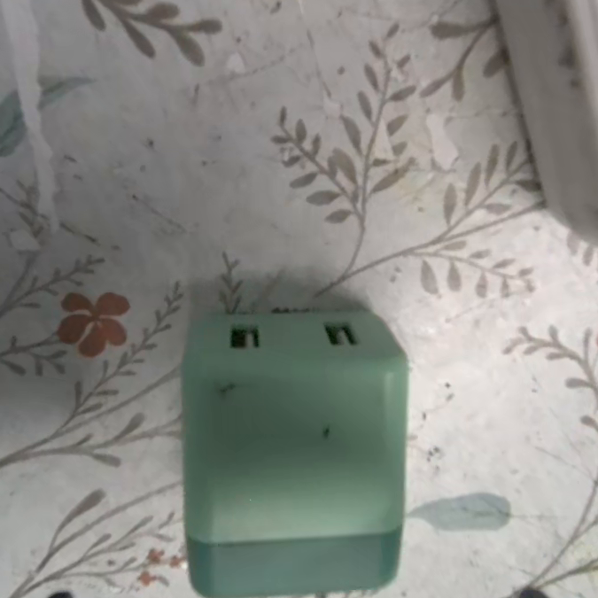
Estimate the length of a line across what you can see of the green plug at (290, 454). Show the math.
Physical size: about 3.9 cm
Edge pixels: (183, 457), (406, 451)
Apparent size = sqrt((406 - 183)^2 + (457 - 451)^2) = 223 px
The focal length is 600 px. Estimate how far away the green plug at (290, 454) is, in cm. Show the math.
Depth = focal length * physical size / apparent size = 600 * 3.9 / 223 = 10.5 cm
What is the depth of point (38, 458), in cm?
12.9
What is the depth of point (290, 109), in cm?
11.2
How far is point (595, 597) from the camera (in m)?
0.155
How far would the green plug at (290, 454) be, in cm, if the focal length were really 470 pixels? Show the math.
Depth = focal length * physical size / apparent size = 470 * 3.9 / 223 = 8.2 cm
